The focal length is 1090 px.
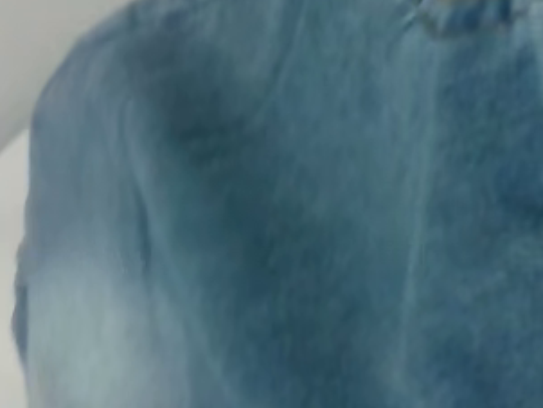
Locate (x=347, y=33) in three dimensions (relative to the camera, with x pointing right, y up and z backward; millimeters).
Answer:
(16, 36, -233)

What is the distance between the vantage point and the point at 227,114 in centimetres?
26.9

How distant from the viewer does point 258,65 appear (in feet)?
0.871

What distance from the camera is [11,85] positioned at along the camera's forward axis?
671mm

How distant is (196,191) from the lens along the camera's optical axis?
0.265 meters

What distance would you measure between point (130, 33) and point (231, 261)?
0.093 m

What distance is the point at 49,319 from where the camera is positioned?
1.212 ft

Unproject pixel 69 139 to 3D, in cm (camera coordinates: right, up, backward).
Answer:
(-6.2, 2.0, -34.5)

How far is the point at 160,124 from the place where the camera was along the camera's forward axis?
0.282m

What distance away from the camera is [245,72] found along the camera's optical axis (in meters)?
0.269

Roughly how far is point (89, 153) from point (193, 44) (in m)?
0.059

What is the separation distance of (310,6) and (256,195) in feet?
0.145

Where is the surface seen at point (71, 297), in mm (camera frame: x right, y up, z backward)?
(-62, -30, -349)

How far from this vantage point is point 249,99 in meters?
0.265

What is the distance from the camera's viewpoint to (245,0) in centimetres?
27.6
